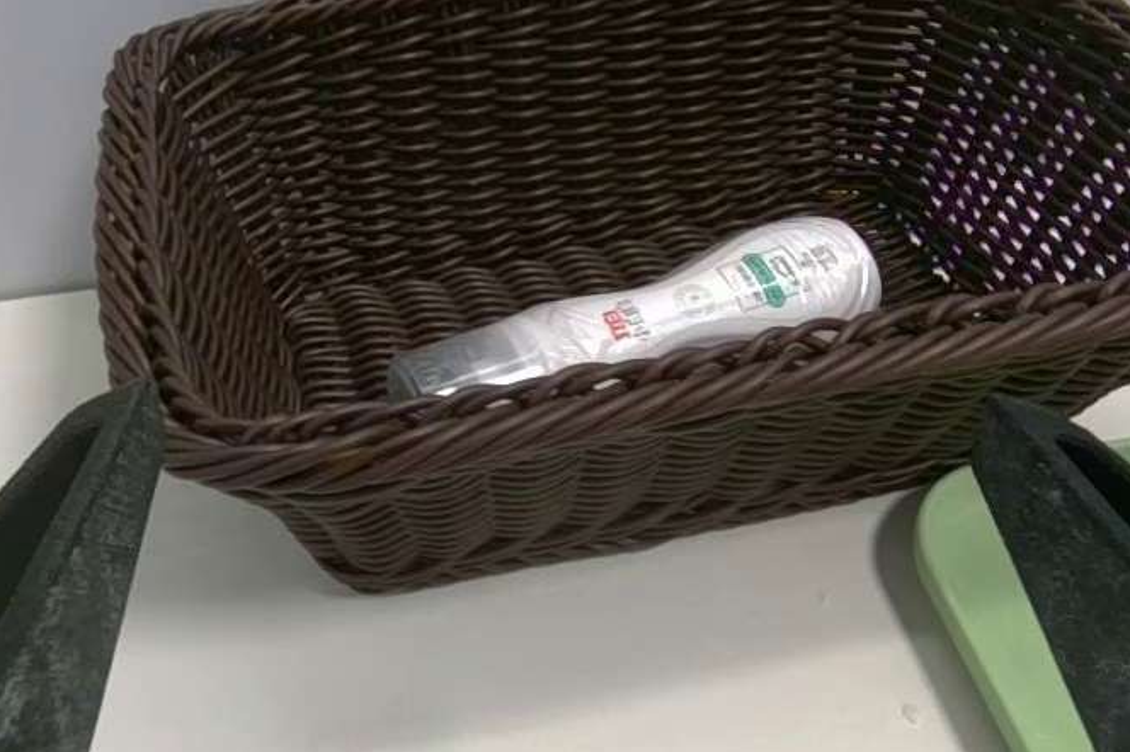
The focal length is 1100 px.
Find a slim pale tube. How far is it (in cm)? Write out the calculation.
Pixel: (644, 320)
Endpoints: (429, 344), (875, 257)
Apparent span = √((875 - 429)² + (344 - 257)²) = 454 px
Real span ≈ 13.9 cm
Distance from the camera = focal length × real span / apparent span = 1100 × 13.9 / 454 = 33.7 cm
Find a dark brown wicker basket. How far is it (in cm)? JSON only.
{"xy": [686, 467], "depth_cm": 28.5}
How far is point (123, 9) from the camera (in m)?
0.351
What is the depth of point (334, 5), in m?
0.344
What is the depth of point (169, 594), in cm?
32.3
